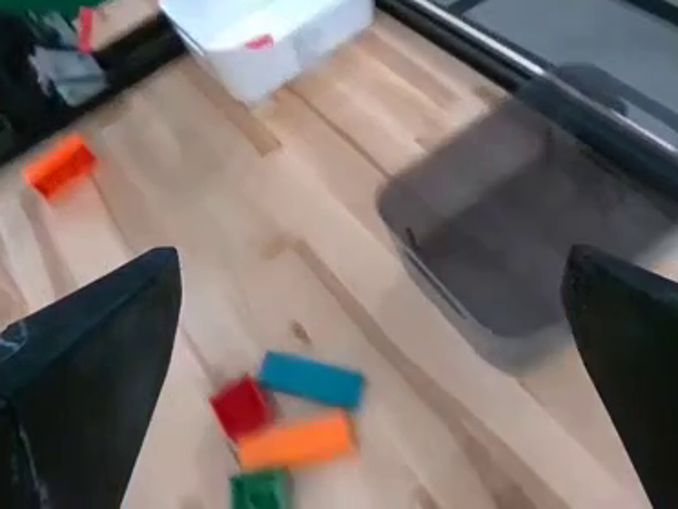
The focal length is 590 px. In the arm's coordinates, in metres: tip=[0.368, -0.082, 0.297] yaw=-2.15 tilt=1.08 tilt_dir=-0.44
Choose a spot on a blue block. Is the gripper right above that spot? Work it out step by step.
Blue block: at (292, 374)
Going straight down, the gripper lands: below the image
Error right in the image ≈ -0.111 m
Error up in the image ≈ 0.104 m
Image right, in the arm's axes = (cos(yaw), sin(yaw)) = (cos(-2.15), sin(-2.15)) = (-0.547, -0.837)
Image up, in the arm's axes = (-sin(yaw), cos(yaw)) = (0.837, -0.547)
Move = error right * image right + error up * image up = -0.111 * (-0.547, -0.837) + 0.104 * (0.837, -0.547) = (0.148, 0.036) m
Target = tip + move = (0.368, -0.082) + (0.148, 0.036) = (0.516, -0.046) m
Distance to move = sqrt(0.148^2 + 0.036^2) = 0.152 m
Lined up (within 0.02 m)? 0.152 >= 0.02, so no
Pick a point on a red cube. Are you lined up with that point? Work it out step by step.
Red cube: at (241, 405)
Going straight down, the gripper lands: below the image
Error right in the image ≈ -0.144 m
Error up in the image ≈ 0.083 m
Image right, in the arm's axes = (cos(yaw), sin(yaw)) = (cos(-2.15), sin(-2.15)) = (-0.547, -0.837)
Image up, in the arm's axes = (-sin(yaw), cos(yaw)) = (0.837, -0.547)
Move = error right * image right + error up * image up = -0.144 * (-0.547, -0.837) + 0.083 * (0.837, -0.547) = (0.148, 0.075) m
Target = tip + move = (0.368, -0.082) + (0.148, 0.075) = (0.516, -0.007) m
Distance to move = sqrt(0.148^2 + 0.075^2) = 0.166 m
Lined up (within 0.02 m)? 0.166 >= 0.02, so no
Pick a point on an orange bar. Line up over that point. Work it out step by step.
Orange bar: at (288, 446)
Going straight down, the gripper lands: below the image
Error right in the image ≈ -0.112 m
Error up in the image ≈ 0.057 m
Image right, in the arm's axes = (cos(yaw), sin(yaw)) = (cos(-2.15), sin(-2.15)) = (-0.547, -0.837)
Image up, in the arm's axes = (-sin(yaw), cos(yaw)) = (0.837, -0.547)
Move = error right * image right + error up * image up = -0.112 * (-0.547, -0.837) + 0.057 * (0.837, -0.547) = (0.109, 0.063) m
Target = tip + move = (0.368, -0.082) + (0.109, 0.063) = (0.477, -0.019) m
Distance to move = sqrt(0.109^2 + 0.063^2) = 0.126 m
Lined up before moving (within 0.02 m)? 0.126 >= 0.02, so no
